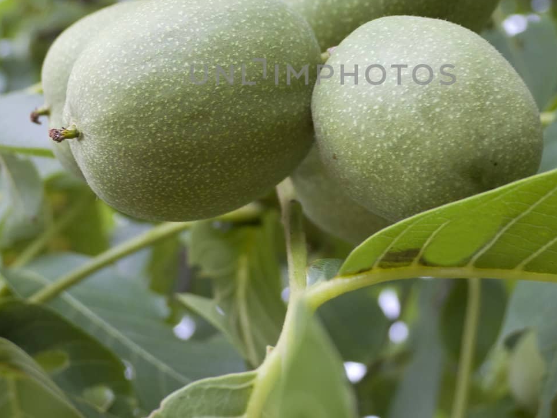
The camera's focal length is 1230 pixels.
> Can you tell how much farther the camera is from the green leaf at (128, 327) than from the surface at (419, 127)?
64 millimetres
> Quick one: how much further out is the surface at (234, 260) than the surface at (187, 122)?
61 millimetres
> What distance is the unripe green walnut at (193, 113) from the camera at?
215 millimetres
